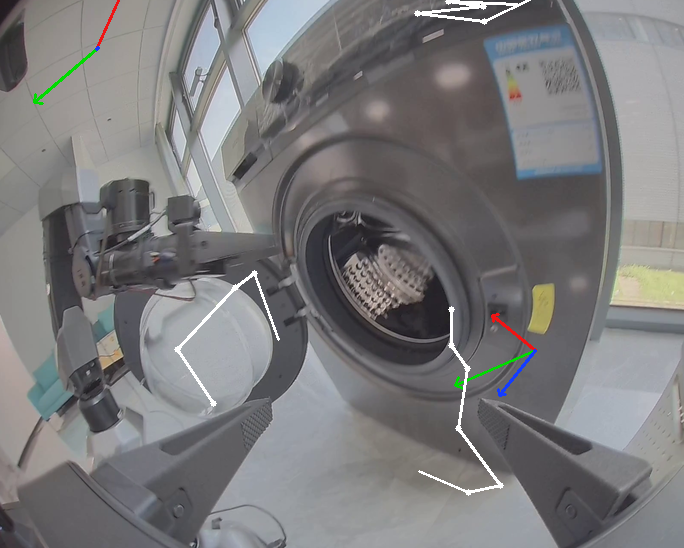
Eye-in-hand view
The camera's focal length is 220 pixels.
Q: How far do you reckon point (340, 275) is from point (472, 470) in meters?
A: 0.568
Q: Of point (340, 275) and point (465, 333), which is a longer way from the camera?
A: point (340, 275)
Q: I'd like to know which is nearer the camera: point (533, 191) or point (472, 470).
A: point (533, 191)
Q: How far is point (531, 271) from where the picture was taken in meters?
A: 0.154
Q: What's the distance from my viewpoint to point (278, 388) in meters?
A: 0.500
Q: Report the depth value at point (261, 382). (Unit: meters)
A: 0.470
